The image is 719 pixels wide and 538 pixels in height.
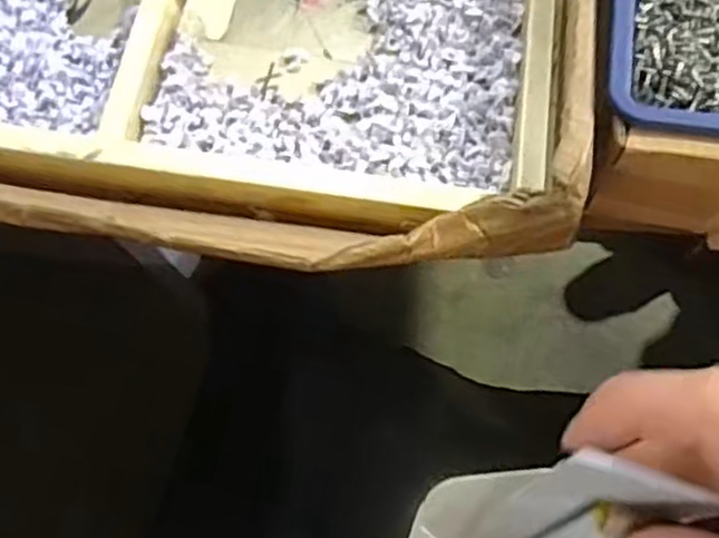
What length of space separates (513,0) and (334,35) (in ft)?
0.251

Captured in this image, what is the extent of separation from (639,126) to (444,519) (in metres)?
0.137

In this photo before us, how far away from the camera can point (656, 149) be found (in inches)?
9.44

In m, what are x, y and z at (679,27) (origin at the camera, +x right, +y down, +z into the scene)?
(0.117, -0.089, 0.263)

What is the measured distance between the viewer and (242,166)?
0.281 m

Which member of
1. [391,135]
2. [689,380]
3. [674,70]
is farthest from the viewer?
[391,135]

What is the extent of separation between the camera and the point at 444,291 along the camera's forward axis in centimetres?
105.5

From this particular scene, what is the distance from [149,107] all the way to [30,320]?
3.151 ft

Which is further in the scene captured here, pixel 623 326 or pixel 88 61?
pixel 623 326

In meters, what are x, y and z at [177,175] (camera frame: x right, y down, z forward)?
(-0.070, -0.036, 0.279)

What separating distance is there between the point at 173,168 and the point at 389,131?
3.33 inches

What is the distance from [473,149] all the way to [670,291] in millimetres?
841

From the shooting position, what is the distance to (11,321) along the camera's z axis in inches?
44.44

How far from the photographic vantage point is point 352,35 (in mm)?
307

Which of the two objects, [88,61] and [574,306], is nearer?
[88,61]

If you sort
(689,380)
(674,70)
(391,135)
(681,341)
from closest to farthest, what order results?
(689,380), (674,70), (391,135), (681,341)

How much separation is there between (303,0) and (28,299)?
955 mm

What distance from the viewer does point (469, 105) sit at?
0.289 m

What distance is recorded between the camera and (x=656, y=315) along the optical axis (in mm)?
1037

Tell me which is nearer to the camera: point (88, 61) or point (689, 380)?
point (689, 380)

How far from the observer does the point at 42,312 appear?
3.741 ft

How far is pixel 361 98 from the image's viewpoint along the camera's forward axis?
29.1 cm

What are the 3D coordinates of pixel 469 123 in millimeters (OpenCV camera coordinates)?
(43, -58, 287)
